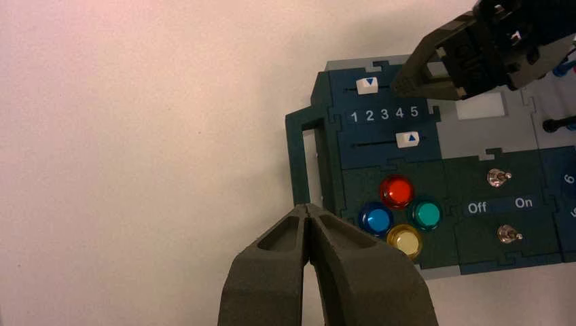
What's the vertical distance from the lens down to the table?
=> 36.5 cm
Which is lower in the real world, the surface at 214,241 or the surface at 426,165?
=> the surface at 214,241
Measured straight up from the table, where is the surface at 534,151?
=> 8.8 cm
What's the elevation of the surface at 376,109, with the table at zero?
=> 8.8 cm
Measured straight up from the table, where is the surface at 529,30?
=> 21.8 cm
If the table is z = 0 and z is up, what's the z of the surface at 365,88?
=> 9.8 cm
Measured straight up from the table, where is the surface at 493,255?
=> 8.8 cm
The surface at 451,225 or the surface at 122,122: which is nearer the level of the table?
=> the surface at 122,122
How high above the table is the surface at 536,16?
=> 21.8 cm
